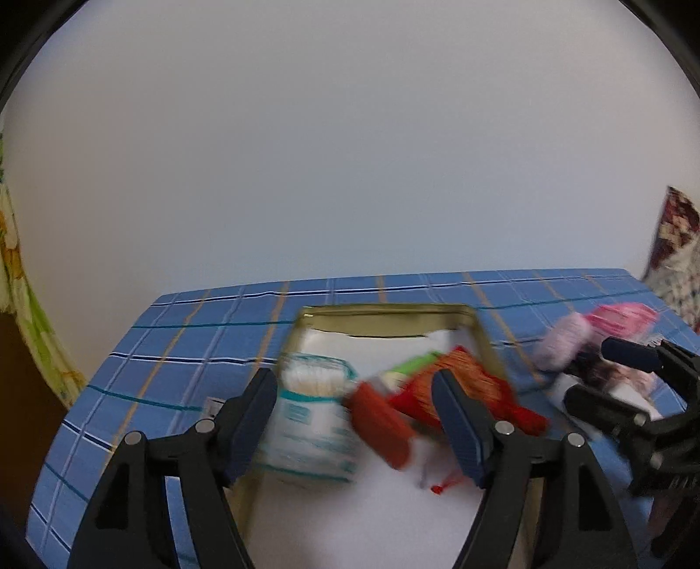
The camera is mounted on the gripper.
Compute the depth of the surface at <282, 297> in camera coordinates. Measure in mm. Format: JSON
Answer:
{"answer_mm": 420}
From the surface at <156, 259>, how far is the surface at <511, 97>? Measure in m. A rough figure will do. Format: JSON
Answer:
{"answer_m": 0.72}
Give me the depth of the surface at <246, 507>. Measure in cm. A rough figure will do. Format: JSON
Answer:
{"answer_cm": 13}
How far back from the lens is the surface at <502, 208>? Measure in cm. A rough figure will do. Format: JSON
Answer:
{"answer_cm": 40}
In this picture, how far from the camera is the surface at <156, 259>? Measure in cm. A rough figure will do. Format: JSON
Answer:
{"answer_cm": 43}
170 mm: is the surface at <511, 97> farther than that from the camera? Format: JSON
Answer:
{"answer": true}
